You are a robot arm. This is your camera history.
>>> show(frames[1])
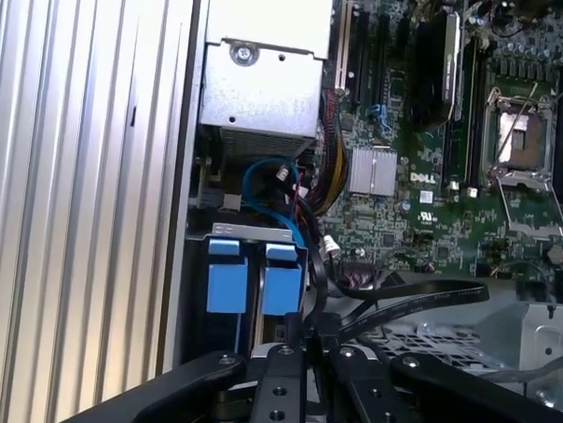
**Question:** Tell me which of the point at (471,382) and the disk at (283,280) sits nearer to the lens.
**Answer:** point at (471,382)

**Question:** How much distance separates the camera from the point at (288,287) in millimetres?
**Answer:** 203

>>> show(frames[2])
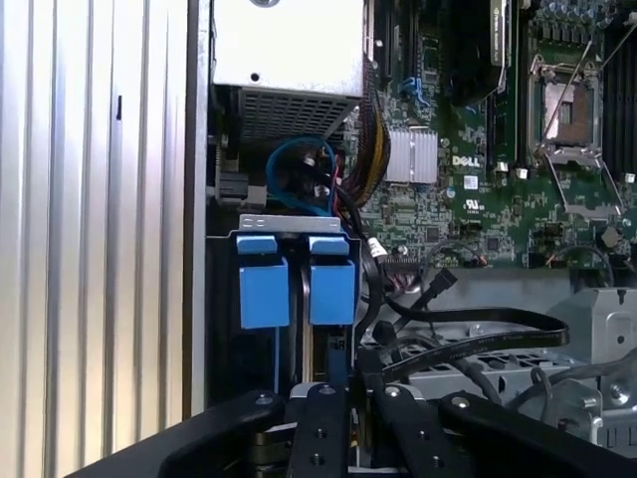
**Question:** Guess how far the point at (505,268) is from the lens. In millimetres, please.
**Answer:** 347

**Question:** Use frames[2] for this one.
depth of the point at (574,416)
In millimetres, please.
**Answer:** 210

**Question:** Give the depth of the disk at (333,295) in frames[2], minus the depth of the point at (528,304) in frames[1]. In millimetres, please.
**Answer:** -112

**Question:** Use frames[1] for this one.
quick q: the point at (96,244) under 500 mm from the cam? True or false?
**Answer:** true

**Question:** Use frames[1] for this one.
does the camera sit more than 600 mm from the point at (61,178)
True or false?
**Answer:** false

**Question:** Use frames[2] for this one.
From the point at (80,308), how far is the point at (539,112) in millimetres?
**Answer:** 417

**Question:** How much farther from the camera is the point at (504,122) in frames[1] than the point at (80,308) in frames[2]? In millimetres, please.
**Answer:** 77

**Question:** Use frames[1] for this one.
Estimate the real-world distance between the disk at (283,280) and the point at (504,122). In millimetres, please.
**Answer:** 306

